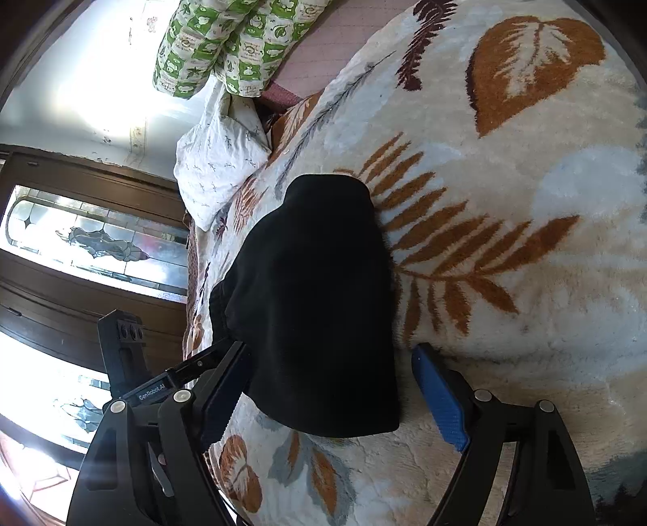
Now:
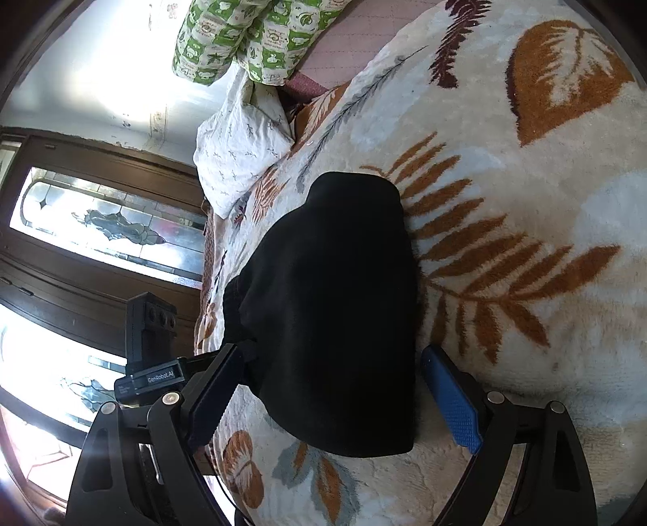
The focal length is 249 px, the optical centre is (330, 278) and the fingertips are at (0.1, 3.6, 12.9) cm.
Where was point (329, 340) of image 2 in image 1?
[311, 330]
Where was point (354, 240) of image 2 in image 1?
[329, 236]
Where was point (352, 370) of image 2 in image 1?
[335, 356]
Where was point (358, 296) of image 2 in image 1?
[336, 287]
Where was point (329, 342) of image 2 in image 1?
[311, 331]
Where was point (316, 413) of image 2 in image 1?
[304, 401]
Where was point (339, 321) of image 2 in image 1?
[319, 311]
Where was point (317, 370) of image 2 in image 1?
[301, 359]
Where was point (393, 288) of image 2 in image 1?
[367, 277]
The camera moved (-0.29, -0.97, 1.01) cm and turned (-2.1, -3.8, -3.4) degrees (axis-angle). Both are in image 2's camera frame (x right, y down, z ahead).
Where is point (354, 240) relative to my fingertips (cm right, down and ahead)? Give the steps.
Same point in image 1: (329, 236)
Lens distortion: small
Without the rotation = (329, 236) rotated by (2.1, 3.8, 3.4) degrees = (348, 227)
Parallax in y = 227 - 240 = -13 px
Pixels from centre = 227 - 278 = -51 px
Depth = (focal length * move down - pixels from centre * move ahead) / parallax = (249 * (-0.97) - (-51) * 1.01) / (-13) = (-241.53 - (-51.51)) / (-13) = -190.02 / (-13) = 14.6 cm
Right of the camera = (x - centre x) * depth / focal length = (354 - 330) * 14.6 / 249 = 1.4 cm
Down from the camera = (y - centre y) * depth / focal length = (240 - 278) * 14.6 / 249 = -2.2 cm
From the fingertips = (right, down, depth) - fingertips = (1.4, -2.2, 14.6) - (0.1, 3.6, 12.9) = (1.3, -5.8, 1.7) cm
Between the fingers? no
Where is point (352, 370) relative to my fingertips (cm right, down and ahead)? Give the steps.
Same point in image 1: (335, 356)
Lens distortion: too large to triangulate
Estimated depth ~ 11.8 cm
Right of the camera ~ 1.1 cm
Down from the camera ~ 4.6 cm
From the fingertips = (right, down, depth) - fingertips = (1.1, 4.6, 11.8) - (0.1, 3.6, 12.9) = (1.0, 1.0, -1.1) cm
Between the fingers? yes
